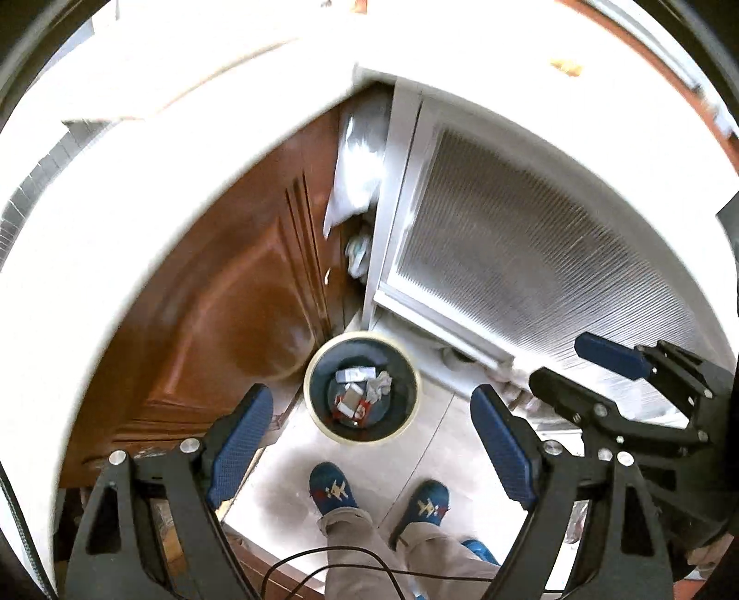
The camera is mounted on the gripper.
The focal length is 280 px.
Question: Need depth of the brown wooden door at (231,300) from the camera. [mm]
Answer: 215mm

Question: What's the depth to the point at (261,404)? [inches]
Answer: 3.9in

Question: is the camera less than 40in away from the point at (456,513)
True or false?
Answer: true

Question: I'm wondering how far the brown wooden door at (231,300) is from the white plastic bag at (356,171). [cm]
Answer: 15.3cm

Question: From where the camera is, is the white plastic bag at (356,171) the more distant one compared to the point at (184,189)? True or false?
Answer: true

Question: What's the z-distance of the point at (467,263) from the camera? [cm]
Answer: 29.9cm

